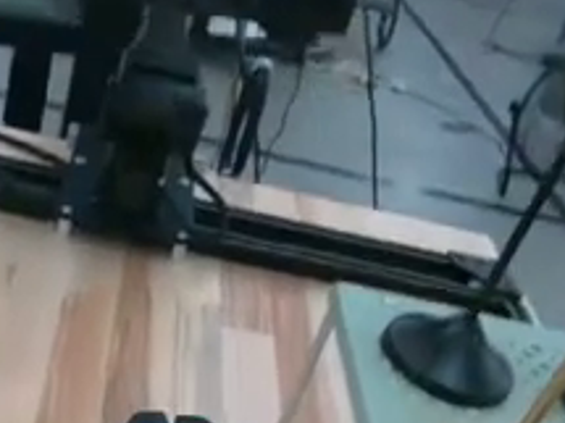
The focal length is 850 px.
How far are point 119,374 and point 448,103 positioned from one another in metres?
3.77

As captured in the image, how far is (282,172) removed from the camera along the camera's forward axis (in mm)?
3067

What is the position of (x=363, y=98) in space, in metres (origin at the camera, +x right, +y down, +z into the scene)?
(0.327, -0.484, 3.986)

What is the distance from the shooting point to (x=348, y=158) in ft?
10.97

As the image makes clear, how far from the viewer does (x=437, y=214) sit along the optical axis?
3.14m

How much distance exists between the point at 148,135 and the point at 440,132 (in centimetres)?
322.7

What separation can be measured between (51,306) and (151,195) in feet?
0.53

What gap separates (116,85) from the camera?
2.382 ft

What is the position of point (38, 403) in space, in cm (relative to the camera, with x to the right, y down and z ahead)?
(-16.3, 12.8, 55.0)

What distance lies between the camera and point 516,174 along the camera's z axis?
12.115ft

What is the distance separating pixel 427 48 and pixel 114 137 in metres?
4.24

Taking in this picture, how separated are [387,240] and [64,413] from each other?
429 mm

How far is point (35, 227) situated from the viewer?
2.430ft

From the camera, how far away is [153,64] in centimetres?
72.0

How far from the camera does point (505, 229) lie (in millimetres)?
3190

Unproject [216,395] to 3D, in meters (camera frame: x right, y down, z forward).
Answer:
(-0.048, 0.133, 0.618)

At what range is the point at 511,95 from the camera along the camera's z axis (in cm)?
447.2

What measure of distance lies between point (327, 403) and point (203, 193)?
0.29m
